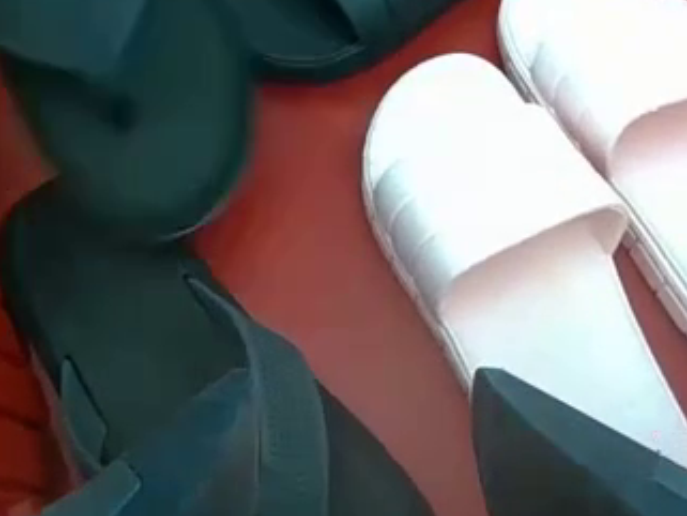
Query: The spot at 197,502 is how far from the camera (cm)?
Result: 6.6 centimeters.
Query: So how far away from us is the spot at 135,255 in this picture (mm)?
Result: 323 millimeters.
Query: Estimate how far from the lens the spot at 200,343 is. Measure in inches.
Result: 12.1 inches.
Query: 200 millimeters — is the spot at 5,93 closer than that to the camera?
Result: No.
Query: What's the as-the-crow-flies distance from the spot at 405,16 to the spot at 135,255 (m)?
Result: 0.193 meters.
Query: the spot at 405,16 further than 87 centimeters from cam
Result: No.
